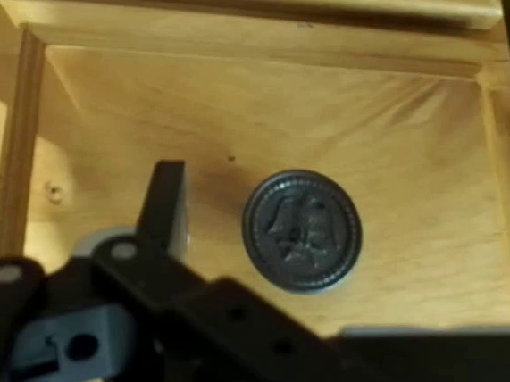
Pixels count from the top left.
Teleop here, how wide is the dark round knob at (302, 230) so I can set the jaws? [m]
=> 0.031 metres
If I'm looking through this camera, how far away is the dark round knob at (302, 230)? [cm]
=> 16.3 centimetres
